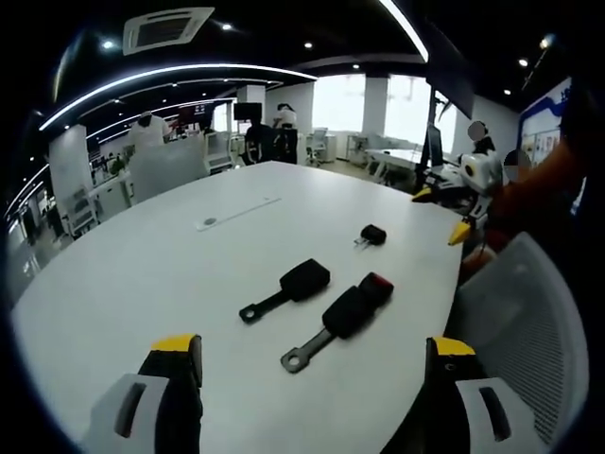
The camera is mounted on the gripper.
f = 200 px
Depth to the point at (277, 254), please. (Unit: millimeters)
405 mm
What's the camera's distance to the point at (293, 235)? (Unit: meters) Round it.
0.46 m
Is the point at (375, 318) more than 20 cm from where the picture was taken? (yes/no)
Yes
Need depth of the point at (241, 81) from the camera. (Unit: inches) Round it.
173 in
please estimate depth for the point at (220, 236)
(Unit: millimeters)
452 mm
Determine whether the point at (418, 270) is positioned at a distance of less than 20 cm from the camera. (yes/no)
No
